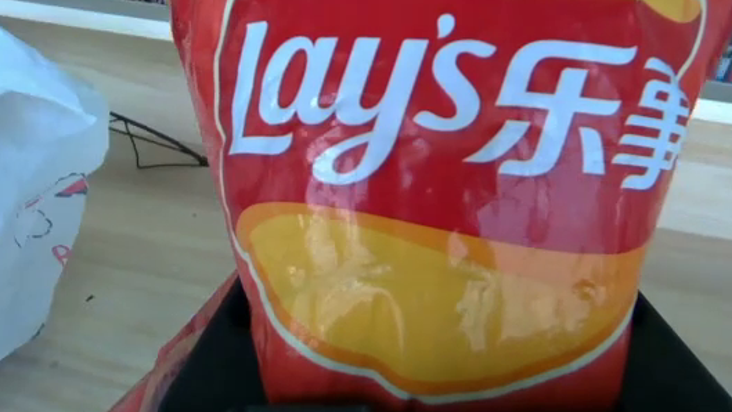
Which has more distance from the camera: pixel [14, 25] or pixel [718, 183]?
pixel [14, 25]
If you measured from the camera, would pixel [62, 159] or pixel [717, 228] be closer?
pixel [62, 159]
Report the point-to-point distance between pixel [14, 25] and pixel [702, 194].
about 75.1 cm
